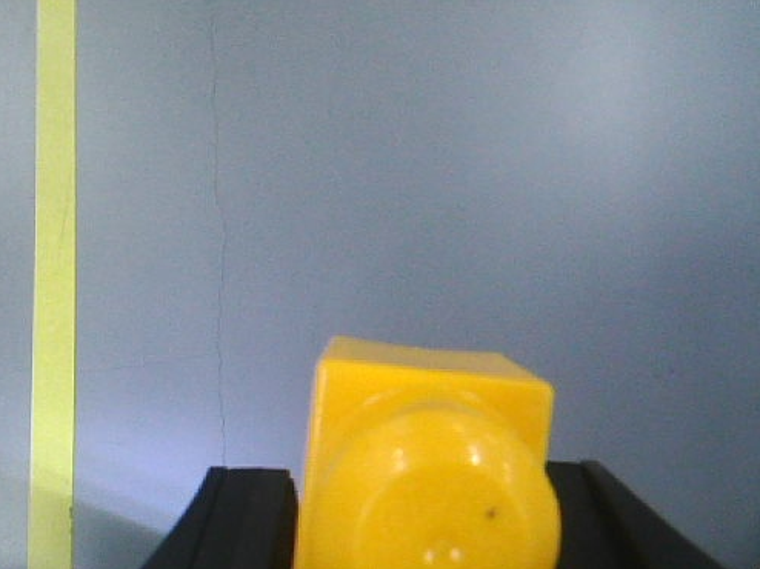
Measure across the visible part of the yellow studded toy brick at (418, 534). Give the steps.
Real span ≈ 3.6 cm
Edges: (298, 522), (558, 550)
Span in the image = √((558 - 298)² + (550 - 522)²) = 262 px
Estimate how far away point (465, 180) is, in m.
1.192
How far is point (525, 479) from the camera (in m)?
0.095
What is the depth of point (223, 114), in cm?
117.1
